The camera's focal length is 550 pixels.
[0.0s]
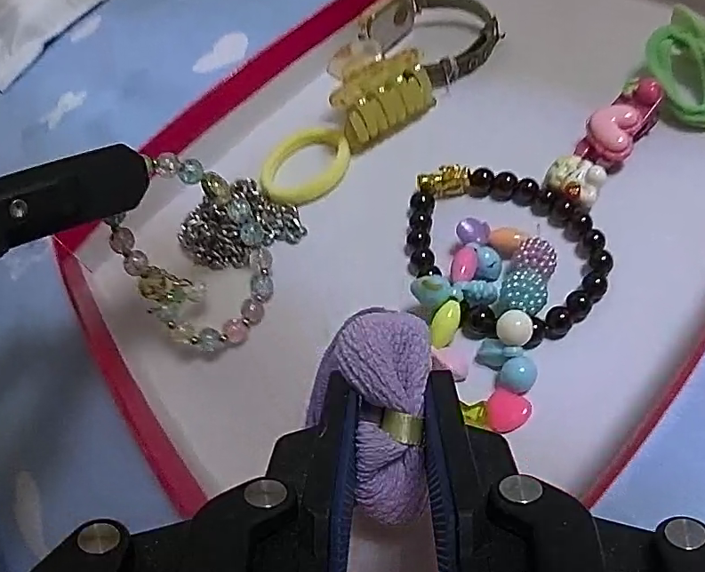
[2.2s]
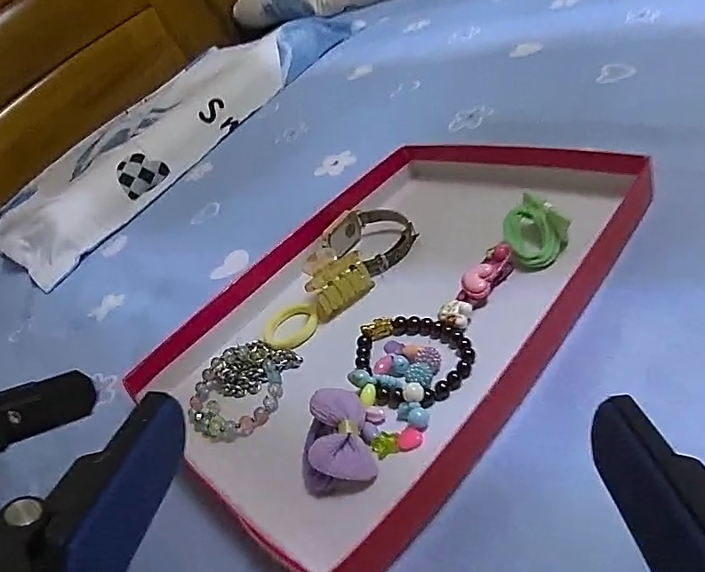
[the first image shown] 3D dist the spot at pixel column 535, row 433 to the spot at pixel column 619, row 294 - 4.6cm.
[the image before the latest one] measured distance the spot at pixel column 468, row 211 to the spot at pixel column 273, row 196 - 7.6cm.
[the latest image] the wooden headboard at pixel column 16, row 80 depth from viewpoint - 85.0cm.
